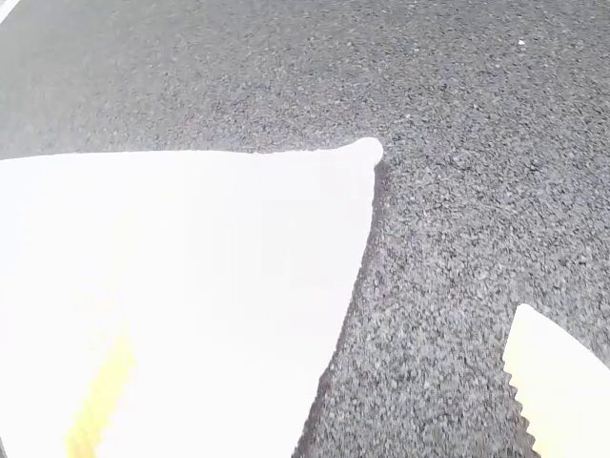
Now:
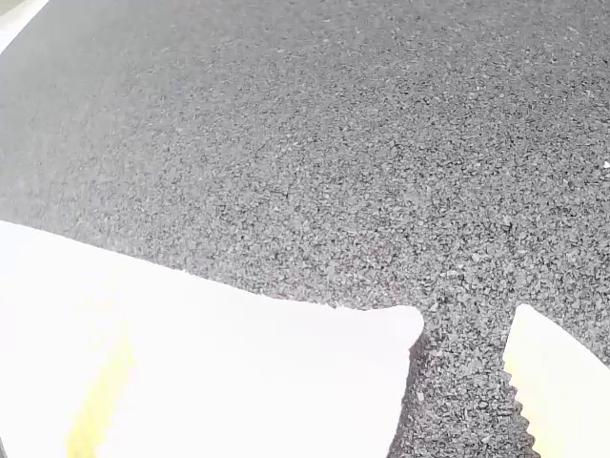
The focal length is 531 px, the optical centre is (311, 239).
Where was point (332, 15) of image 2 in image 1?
out of view
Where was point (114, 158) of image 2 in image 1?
[118, 89]
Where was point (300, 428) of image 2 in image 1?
[293, 242]
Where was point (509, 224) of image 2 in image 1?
[444, 85]
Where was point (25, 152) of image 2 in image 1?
[29, 104]
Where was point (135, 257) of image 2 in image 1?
[145, 152]
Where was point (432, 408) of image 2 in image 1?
[396, 211]
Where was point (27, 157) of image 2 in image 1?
[32, 108]
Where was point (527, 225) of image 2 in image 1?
[458, 84]
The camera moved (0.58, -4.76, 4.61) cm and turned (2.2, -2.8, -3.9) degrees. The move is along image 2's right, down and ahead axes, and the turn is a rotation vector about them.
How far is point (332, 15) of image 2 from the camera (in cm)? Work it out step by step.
In image 1: out of view, so can't triangulate
Estimated depth ≈ 27.0 cm
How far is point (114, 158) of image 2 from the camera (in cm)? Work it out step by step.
In image 1: (118, 89)
Lens distortion: too large to triangulate
Estimated depth ≈ 27.0 cm
